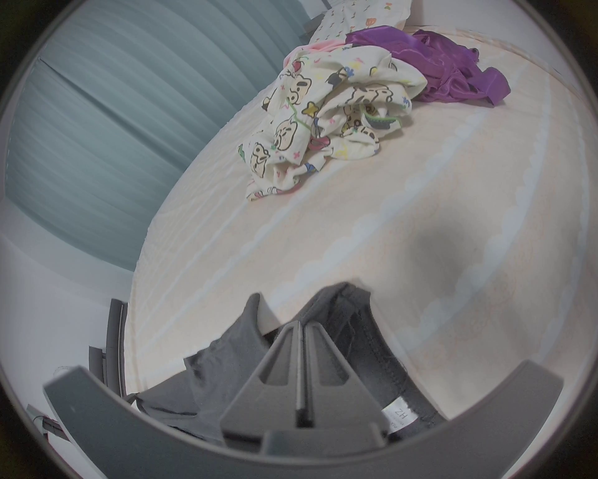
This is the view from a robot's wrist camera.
- The spot at pixel (x=188, y=344) or the spot at pixel (x=162, y=318), which one's closer? Reply in plain English.
- Going with the spot at pixel (x=188, y=344).
- Which has the larger depth value, the spot at pixel (x=240, y=229) or the spot at pixel (x=348, y=291)? Reply in plain English.
- The spot at pixel (x=240, y=229) is farther.
- Tell me how much more distant the spot at pixel (x=358, y=161) is than the spot at pixel (x=386, y=258). Reply in plain English.
- About 1.8 in further away.
- How far away does the spot at pixel (x=177, y=369) sit from the point where this was shot? Reply in plain English.
- 7.0 in or so.
- So how far is the spot at pixel (x=386, y=258) from the spot at pixel (x=240, y=229)? Reply in plain English.
- It's about 7.0 in.
